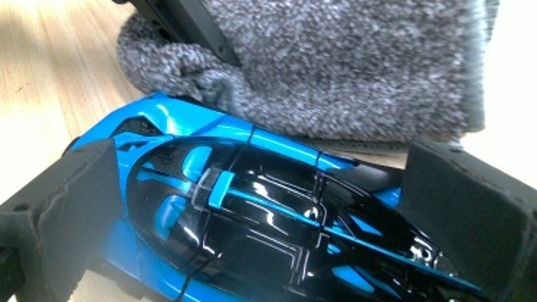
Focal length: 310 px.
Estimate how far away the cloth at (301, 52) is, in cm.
10.7
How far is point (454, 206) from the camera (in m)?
0.07
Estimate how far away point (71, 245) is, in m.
0.07
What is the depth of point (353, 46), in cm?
10.5
